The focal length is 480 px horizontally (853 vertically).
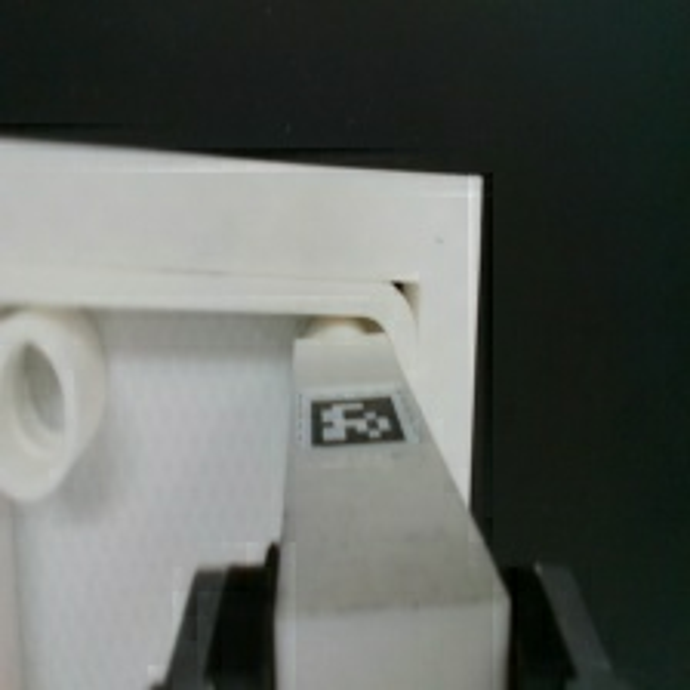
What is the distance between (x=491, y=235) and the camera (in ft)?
0.631

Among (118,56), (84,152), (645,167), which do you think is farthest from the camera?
(645,167)

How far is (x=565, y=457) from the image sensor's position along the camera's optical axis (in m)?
0.205

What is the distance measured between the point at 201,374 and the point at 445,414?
0.090 metres

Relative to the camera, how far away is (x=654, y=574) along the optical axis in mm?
216

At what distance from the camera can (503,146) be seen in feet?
0.620

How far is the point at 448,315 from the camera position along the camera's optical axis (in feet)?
0.541

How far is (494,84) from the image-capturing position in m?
0.186

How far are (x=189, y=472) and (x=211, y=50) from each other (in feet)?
0.291

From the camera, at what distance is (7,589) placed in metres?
0.183

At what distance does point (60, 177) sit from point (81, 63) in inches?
1.37

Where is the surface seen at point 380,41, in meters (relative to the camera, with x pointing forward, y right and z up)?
(0.180, 0.011, 0.062)

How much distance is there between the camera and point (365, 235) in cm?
16.0

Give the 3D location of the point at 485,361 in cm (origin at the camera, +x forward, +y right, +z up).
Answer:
(19.7, 5.5, -0.5)

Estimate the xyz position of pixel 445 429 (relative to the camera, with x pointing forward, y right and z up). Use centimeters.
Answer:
(16.8, 3.3, -1.8)

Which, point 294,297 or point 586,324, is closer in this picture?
point 294,297

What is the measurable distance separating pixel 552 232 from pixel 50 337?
0.594 ft

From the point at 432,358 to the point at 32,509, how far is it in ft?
0.496

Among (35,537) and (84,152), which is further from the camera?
(35,537)

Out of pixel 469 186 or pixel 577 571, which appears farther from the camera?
pixel 577 571

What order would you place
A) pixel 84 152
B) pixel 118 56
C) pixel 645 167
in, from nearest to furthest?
1. pixel 84 152
2. pixel 118 56
3. pixel 645 167

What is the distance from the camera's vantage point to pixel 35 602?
186 millimetres

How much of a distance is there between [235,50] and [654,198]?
0.551ft
